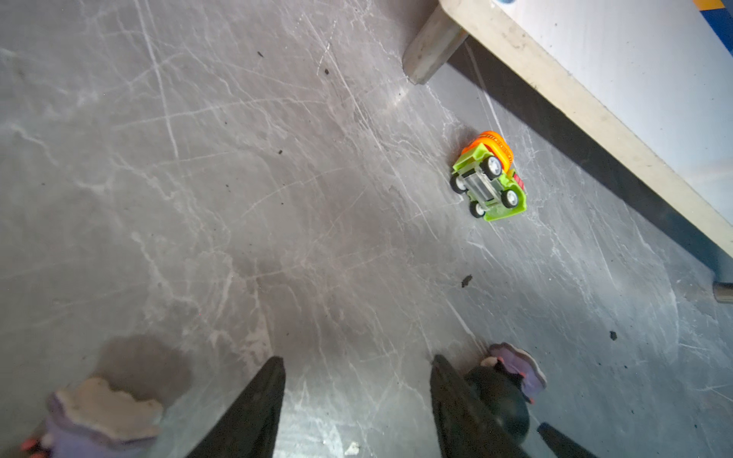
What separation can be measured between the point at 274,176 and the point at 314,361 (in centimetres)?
9.1

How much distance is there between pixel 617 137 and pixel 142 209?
0.852 ft

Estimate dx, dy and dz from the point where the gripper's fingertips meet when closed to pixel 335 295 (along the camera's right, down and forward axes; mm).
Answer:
(-11, -15, 43)

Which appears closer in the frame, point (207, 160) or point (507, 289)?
point (207, 160)

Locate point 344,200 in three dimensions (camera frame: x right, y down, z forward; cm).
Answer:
(-0.7, -1.2, 14.7)

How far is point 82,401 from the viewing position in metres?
0.08

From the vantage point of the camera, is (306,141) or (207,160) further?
(306,141)

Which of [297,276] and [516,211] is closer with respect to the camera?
[297,276]

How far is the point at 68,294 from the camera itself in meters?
0.10

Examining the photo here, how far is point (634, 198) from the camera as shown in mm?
272

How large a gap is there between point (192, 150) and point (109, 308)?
70 mm

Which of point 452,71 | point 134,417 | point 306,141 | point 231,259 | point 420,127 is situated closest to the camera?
point 134,417

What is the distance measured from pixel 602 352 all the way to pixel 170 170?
330 mm

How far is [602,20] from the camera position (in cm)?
15.9

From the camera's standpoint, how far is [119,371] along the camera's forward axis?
0.10 metres

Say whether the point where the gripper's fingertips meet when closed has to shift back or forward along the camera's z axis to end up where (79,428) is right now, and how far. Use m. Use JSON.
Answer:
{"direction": "back", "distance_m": 0.019}

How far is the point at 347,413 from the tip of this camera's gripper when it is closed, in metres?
0.05

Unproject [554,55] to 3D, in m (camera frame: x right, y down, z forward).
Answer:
(0.102, -0.081, 0.132)

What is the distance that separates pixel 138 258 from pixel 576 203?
0.32 meters

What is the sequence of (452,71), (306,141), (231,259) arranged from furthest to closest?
(452,71) → (306,141) → (231,259)

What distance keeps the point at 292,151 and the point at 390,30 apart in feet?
0.37

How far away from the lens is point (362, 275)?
14.4 centimetres

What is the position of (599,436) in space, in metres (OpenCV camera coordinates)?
(0.186, 0.152, 0.197)

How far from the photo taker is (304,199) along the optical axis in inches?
5.46

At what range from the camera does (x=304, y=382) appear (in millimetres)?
125

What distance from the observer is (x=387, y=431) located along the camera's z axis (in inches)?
5.39

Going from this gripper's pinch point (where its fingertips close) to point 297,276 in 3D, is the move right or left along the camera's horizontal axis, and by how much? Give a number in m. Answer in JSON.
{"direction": "left", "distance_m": 0.030}
